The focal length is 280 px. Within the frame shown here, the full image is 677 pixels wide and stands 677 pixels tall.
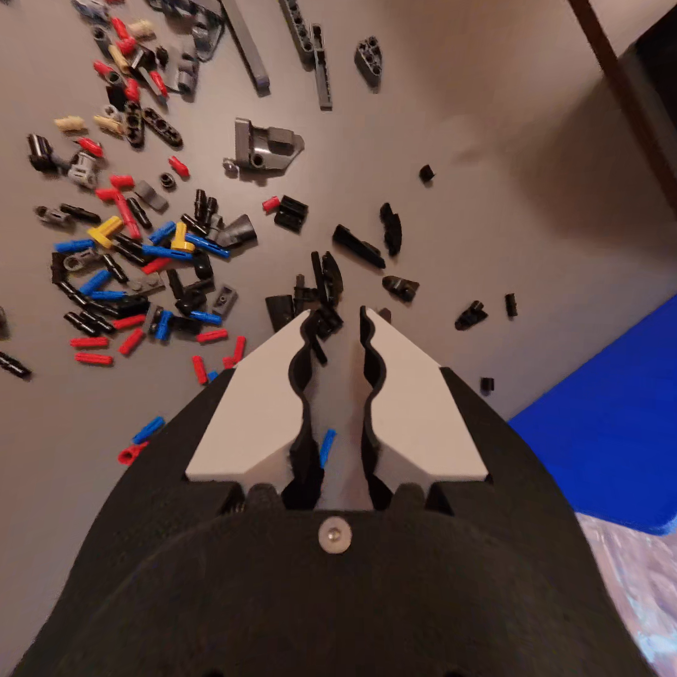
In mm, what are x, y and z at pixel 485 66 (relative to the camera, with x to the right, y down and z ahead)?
(106, -196, 204)

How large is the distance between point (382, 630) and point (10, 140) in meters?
0.25

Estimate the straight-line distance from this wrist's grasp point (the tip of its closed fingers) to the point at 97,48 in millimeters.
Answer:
195

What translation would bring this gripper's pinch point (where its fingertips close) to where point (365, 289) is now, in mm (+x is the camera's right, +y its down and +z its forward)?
(16, -16, 28)

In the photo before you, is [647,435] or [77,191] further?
[77,191]

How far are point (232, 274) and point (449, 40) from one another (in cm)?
22.4

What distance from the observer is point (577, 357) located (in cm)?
21.0

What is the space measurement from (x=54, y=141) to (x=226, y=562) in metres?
0.22

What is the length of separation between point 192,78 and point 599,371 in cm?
30.7

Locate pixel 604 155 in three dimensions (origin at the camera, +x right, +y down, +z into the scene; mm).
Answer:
(209, -143, 222)

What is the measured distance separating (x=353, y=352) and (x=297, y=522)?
130 mm

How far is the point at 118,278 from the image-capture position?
0.489 ft

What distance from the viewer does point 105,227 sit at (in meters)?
0.15

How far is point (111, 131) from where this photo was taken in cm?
15.3

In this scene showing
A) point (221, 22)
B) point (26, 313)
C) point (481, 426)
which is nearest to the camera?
point (481, 426)

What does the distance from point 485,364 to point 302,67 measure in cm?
22.5

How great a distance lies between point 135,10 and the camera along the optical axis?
160 millimetres

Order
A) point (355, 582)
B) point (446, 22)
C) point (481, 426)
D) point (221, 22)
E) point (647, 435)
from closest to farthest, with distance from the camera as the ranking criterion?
point (355, 582) → point (481, 426) → point (647, 435) → point (221, 22) → point (446, 22)

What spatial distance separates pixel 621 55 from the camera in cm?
22.9

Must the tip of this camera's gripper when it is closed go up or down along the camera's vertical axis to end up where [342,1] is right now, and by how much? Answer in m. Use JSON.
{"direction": "up", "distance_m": 0.204}

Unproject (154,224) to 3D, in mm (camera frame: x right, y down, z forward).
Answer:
(-102, -64, 158)

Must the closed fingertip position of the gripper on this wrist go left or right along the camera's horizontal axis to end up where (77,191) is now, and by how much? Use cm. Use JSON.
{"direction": "left", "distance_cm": 13.9}

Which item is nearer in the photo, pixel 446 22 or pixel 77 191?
pixel 77 191

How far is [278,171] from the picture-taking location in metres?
0.17

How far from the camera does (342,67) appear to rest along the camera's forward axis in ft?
0.60

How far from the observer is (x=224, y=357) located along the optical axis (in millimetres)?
162

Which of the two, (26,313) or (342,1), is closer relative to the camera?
(26,313)
